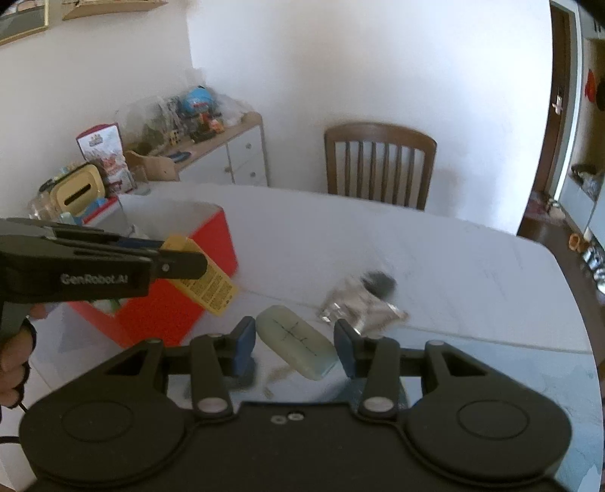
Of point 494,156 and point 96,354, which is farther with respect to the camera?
point 494,156

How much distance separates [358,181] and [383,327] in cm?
93.6

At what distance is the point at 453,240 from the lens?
443 mm

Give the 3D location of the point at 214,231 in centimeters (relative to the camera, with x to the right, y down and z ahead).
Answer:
(-10.6, -3.5, 35.3)

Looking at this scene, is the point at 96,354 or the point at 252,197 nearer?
the point at 96,354

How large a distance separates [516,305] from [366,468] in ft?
1.368

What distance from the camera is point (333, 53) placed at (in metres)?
0.883

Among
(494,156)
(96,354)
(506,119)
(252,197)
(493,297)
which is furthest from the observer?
(494,156)

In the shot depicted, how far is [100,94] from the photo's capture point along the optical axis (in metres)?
0.676

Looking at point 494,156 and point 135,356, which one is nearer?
point 135,356

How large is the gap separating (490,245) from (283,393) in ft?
1.411

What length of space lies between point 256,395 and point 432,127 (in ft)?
3.657

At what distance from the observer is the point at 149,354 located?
0.248 feet

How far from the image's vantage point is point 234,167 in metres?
1.039

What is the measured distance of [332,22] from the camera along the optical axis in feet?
2.612

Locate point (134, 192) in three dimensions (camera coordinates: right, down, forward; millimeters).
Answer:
(-455, -184, 678)

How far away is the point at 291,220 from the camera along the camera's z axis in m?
0.519

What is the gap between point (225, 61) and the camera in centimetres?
101.6

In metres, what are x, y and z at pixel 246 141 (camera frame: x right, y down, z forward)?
(-0.210, -0.483, 1.083)

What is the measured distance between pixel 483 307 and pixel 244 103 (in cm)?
122.8

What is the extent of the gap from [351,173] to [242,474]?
1180 millimetres

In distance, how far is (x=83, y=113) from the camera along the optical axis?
641 millimetres

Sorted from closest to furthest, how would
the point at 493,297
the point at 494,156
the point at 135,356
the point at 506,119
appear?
the point at 135,356 → the point at 493,297 → the point at 506,119 → the point at 494,156
